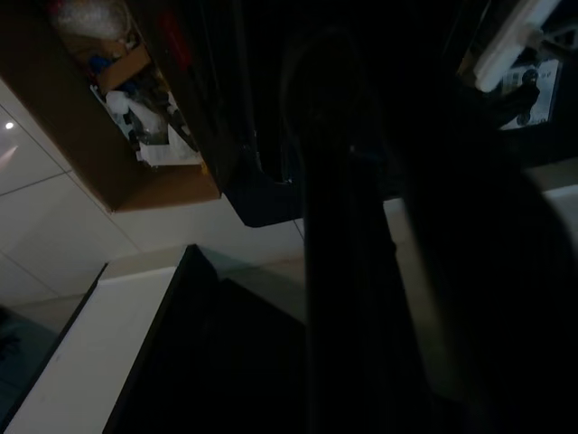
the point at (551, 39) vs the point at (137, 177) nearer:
point at (551, 39)
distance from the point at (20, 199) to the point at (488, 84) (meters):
1.22
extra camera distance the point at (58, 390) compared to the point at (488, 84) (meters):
0.17
